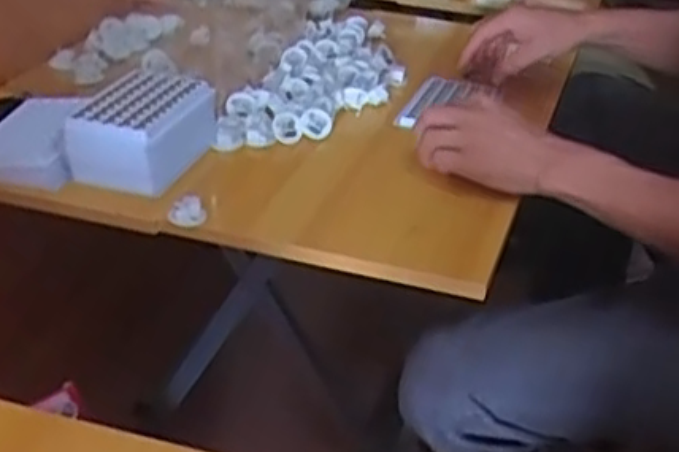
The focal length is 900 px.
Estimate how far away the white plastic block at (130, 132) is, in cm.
86.0
